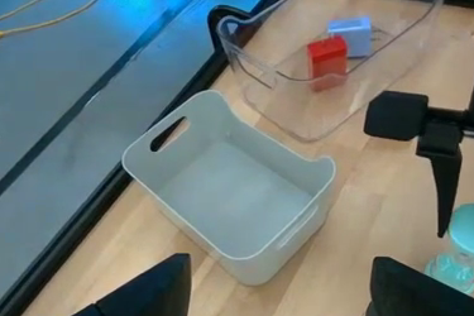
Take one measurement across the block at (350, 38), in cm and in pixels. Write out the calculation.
True size ≈ 4.9 cm
Endpoints: (350, 19), (350, 57)
Apparent size = 57 - 19 = 38 px
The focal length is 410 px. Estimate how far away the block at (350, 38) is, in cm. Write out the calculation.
Depth = focal length · true size / apparent size = 410 · 4.9 / 38 = 52.9 cm
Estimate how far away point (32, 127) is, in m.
1.90
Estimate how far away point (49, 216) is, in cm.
158.2
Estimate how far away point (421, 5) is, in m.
0.62
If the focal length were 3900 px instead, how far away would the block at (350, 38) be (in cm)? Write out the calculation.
Depth = focal length · true size / apparent size = 3900 · 4.9 / 38 = 502.9 cm
